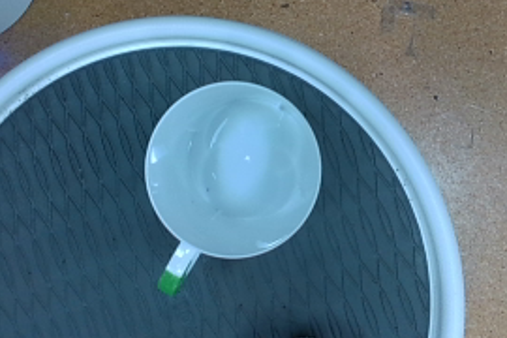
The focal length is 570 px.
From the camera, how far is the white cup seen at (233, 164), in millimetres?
304 millimetres.

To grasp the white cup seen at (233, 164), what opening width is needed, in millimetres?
71 millimetres.

